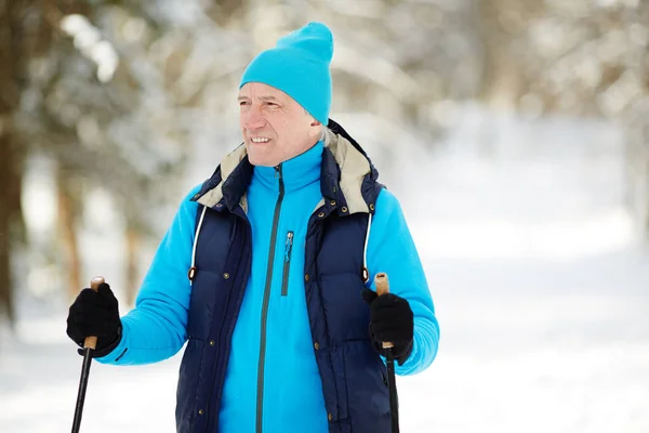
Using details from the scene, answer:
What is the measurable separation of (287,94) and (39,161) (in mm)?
20467

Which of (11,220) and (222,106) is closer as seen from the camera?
(11,220)

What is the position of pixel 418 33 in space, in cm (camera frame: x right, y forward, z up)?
(362, 6750, 710)

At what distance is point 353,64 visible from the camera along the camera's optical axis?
116ft

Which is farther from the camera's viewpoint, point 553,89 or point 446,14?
point 446,14

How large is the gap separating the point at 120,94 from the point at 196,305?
52.5 feet

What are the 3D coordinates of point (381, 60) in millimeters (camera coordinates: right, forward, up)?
(1199, 36781, 3299)

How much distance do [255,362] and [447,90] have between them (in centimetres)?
6766

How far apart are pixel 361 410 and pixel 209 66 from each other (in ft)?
93.9

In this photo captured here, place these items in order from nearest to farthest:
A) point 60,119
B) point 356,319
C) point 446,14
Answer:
point 356,319
point 60,119
point 446,14

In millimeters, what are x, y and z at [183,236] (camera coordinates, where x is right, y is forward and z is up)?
(-426, 5254, -60)

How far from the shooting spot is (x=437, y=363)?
19.1 metres

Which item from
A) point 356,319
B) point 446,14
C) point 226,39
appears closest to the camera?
point 356,319

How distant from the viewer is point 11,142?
2036 cm

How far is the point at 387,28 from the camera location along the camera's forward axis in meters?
56.2

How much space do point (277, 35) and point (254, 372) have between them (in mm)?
25584

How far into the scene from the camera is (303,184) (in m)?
5.21

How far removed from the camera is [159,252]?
5.32m

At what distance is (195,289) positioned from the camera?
5.14m

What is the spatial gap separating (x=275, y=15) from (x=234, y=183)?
26.7 metres

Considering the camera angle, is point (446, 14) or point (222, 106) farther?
point (446, 14)

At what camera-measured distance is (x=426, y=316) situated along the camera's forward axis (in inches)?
198

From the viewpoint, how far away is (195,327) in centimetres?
512
